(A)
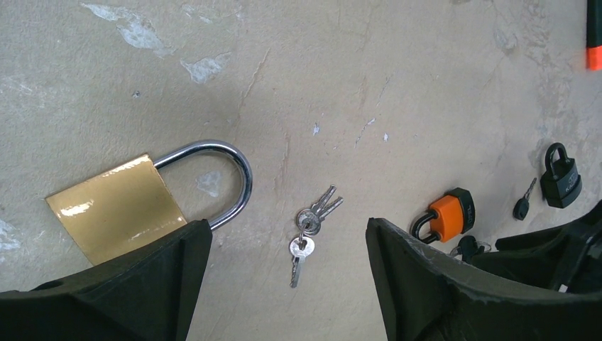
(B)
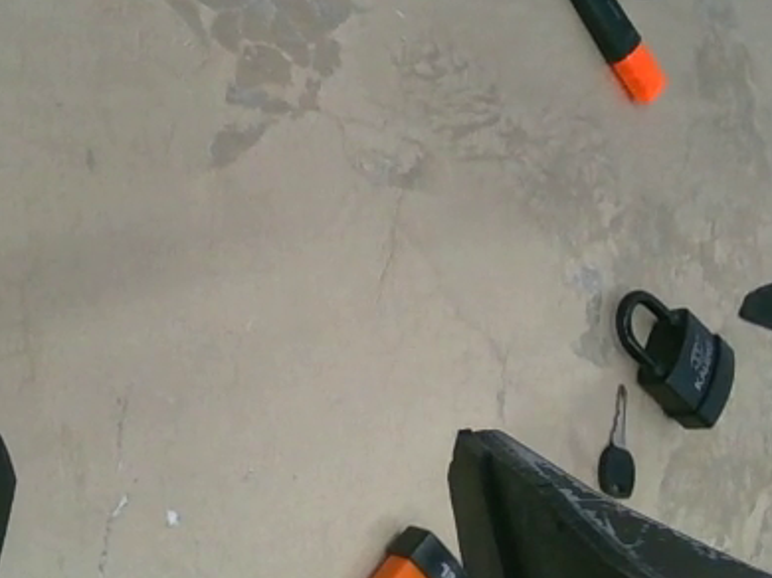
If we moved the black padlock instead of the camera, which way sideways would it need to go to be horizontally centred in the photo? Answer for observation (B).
left
